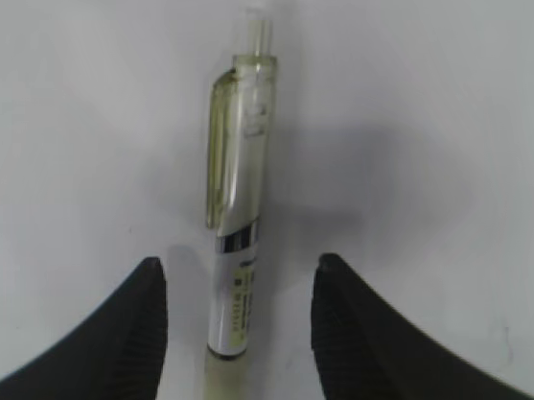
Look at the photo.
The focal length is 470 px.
The sideways and vertical offset from the gripper's axis to the pen @ (x=239, y=237) is 0.1 cm to the right and 0.5 cm up.
Looking through the camera, the pen @ (x=239, y=237) is about 12.5 cm away.
